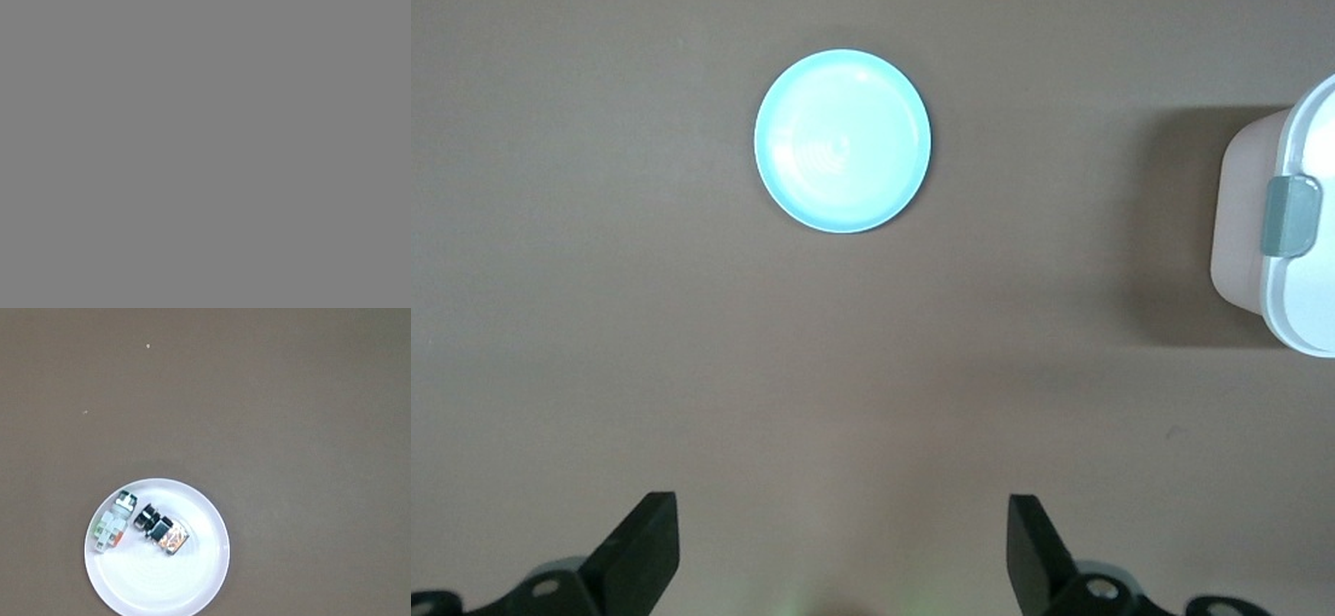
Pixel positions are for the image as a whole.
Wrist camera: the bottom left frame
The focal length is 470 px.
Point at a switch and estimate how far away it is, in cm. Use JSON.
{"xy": [165, 533], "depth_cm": 59.4}
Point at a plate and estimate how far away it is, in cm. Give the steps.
Position in the image: (155, 591)
Edges: (85, 552), (230, 552)
Size in pixels = 230 - 85 = 145 px
Physical size: about 18.5 cm
Depth = focal length * physical size / size in pixels = 470 * 18.5 / 145 = 60.0 cm
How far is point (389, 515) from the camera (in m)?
0.607
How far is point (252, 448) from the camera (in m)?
0.626
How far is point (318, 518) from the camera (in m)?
0.609
